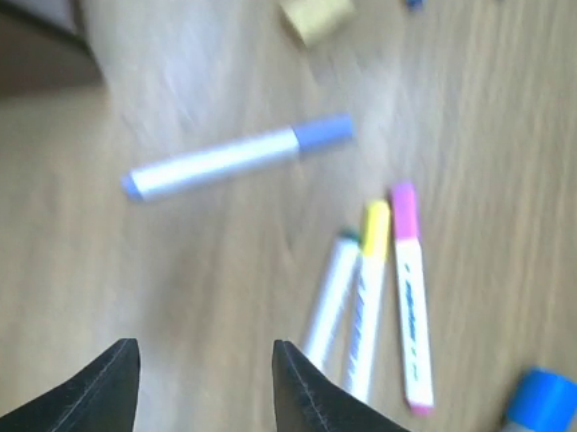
Input: Viewed upside down, would the purple-capped marker @ 186,171 look lower in the photo than the tan cube @ 317,8?
Output: no
Input: After rotating the image a quarter turn to the right, would the purple-capped marker @ 186,171 sit above or below the pink-capped marker @ 403,195?
Output: above
Input: If a robot that mixes up left and right were told to grab the one on the left in this view, which of the purple-capped marker @ 186,171 or the tan cube @ 317,8 would it grab?
Output: the tan cube
Input: Using top-left origin pixel coordinates, which of the purple-capped marker @ 186,171 or the tan cube @ 317,8 has the minimum vertical coordinate?
Output: the tan cube
Input: In a vertically flipped version of this photo, is the pink-capped marker @ 403,195 on the left or right?
Output: right
